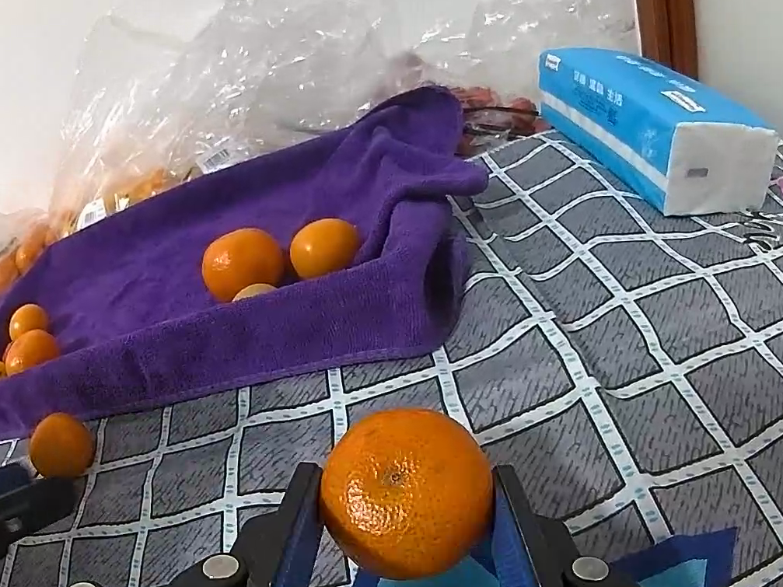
<question>Is the orange @ x=407, y=490 narrower than a width of 2.2 centimeters?</question>
<answer>no</answer>
<question>Would carrying the tissue pack to the orange @ x=407, y=490 move it farther from the camera or closer to the camera?</question>
<answer>closer</answer>
<question>Toward the grey checked cover @ x=774, y=378, does the orange @ x=407, y=490 need to move up or down in the image?</question>
<answer>up</answer>
<question>Tell me: right or left, which way does the purple towel @ x=156, y=333 have to move to be centred across the width of the photo?</question>
<answer>right</answer>
<question>Is the purple towel @ x=156, y=333 supposed to come closer to the camera or go farther from the camera to get to the orange @ x=407, y=490?</question>
<answer>closer</answer>
<question>Which is it in the photo: is the purple towel @ x=156, y=333 to the left or to the right of the tissue pack?</question>
<answer>left</answer>
